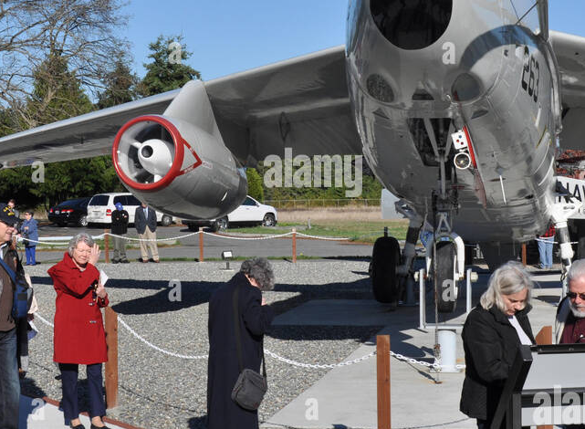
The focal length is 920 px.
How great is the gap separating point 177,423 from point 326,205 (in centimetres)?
4975

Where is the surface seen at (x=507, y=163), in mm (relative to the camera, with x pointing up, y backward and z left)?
(569, -10277, -2421)

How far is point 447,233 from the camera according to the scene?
426 inches

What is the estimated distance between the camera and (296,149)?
16395 mm

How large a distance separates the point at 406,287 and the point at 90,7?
27.2m

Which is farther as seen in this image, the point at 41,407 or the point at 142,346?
the point at 142,346

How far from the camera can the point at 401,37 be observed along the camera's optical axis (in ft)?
25.6

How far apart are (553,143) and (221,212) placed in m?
4.43

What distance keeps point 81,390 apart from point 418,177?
4370 mm

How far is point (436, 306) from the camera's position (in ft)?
35.8

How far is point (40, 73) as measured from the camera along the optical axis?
37.7 meters

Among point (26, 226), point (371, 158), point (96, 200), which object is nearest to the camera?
point (371, 158)

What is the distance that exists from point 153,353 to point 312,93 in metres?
4.42

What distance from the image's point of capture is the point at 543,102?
994 cm

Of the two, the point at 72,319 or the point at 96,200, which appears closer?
the point at 72,319

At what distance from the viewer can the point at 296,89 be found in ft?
44.2

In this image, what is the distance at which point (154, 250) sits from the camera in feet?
93.1

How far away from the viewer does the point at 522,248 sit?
21.2 metres

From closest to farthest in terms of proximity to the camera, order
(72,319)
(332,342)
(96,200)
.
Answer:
(72,319) → (332,342) → (96,200)

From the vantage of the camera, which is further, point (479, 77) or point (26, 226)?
point (26, 226)

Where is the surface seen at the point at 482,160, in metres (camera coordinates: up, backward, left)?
(0.59, -10.00, -2.07)

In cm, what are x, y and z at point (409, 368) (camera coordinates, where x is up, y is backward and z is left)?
(-183, -1091, -139)

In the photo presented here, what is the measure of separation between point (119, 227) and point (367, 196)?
91.0 feet
